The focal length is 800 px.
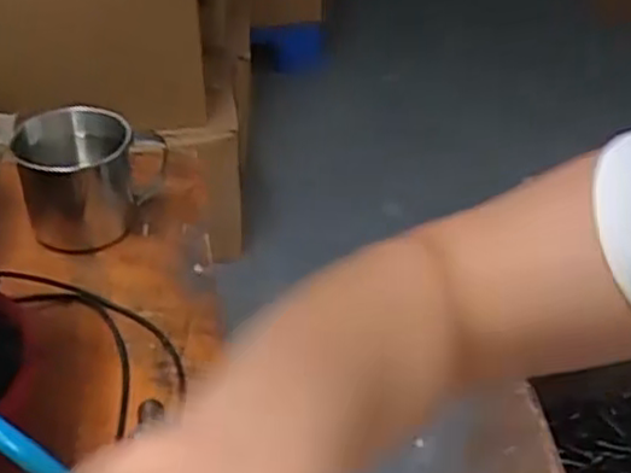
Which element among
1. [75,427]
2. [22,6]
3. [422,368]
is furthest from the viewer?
[22,6]

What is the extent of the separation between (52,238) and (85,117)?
8.2 centimetres

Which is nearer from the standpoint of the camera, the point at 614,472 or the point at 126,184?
the point at 126,184

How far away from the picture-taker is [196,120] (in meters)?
1.619

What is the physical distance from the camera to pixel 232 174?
1.560 metres

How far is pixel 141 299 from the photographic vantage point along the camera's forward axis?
475 mm

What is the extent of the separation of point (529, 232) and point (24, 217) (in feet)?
1.138

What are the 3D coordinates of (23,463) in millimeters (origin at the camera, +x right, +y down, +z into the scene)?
(-89, 69, 242)

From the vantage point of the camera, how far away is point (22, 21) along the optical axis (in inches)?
52.27

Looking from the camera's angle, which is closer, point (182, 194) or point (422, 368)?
point (422, 368)

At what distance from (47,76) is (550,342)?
1.351 meters

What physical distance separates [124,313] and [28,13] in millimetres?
998

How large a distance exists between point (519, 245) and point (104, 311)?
26.4 cm

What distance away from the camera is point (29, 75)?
4.773ft

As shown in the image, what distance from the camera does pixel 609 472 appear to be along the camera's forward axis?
85.8 cm

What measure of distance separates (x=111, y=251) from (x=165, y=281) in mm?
49

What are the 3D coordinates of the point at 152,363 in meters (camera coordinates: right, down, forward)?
(-0.090, 0.070, 0.441)

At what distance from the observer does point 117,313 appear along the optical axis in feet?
1.545

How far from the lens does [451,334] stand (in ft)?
0.939

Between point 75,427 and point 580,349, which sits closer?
point 580,349

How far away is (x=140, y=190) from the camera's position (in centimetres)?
55.2

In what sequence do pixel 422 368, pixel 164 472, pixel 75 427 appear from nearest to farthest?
pixel 164 472, pixel 422 368, pixel 75 427

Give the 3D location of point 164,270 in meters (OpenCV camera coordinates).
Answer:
(-0.094, 0.021, 0.498)
